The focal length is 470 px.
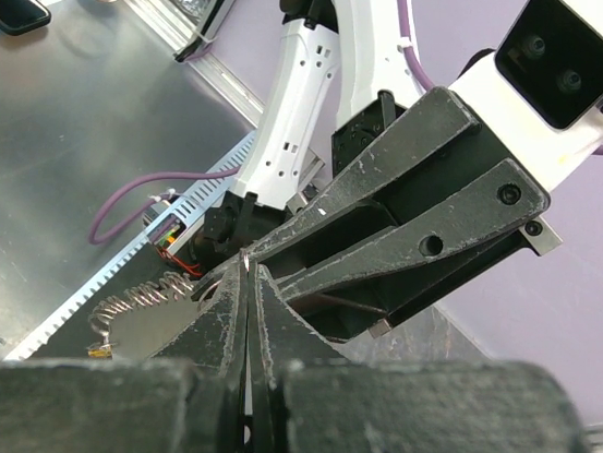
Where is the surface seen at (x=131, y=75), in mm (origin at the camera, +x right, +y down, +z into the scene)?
(-255, -225, 675)

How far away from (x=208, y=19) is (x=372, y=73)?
0.477 meters

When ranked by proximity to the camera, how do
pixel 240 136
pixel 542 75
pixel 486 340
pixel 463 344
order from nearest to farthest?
pixel 542 75
pixel 240 136
pixel 463 344
pixel 486 340

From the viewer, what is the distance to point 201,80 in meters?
0.760

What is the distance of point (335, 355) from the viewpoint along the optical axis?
82 millimetres

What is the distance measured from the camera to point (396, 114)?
1.126ft

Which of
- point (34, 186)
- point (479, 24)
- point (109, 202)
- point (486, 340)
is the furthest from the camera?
point (486, 340)

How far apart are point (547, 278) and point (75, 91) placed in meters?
0.768

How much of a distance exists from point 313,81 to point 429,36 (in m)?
0.244

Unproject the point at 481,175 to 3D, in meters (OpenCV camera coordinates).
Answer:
(0.067, -0.019, 0.184)

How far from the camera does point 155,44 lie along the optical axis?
28.97 inches

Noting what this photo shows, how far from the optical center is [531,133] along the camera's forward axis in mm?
190

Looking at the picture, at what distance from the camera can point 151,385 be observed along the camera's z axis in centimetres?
3.3

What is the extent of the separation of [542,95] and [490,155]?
1.18 inches

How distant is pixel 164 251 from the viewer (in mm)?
569

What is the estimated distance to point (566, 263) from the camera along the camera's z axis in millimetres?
762

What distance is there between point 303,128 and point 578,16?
35.3 centimetres

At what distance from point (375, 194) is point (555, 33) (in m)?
0.082

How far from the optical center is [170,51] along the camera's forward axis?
747 millimetres

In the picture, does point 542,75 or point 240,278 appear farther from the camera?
point 542,75

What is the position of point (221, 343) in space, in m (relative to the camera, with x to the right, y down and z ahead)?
(-0.015, 0.021, 0.085)

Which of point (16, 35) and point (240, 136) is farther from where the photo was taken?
point (240, 136)

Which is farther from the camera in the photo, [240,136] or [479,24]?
[240,136]
